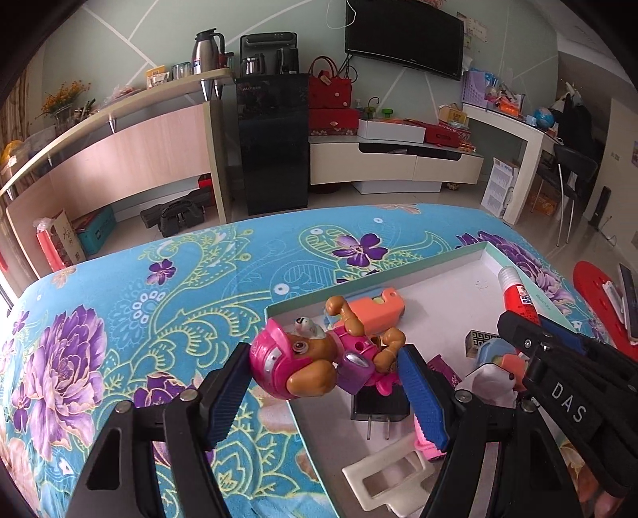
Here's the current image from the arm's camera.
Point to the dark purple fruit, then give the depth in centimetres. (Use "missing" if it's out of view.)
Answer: missing
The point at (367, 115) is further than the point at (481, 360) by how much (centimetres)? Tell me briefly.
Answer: 112.9cm.
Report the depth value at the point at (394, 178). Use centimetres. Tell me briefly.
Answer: The depth is 132.1cm.
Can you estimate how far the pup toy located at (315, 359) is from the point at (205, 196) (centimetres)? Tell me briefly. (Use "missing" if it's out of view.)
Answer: approx 125.5cm
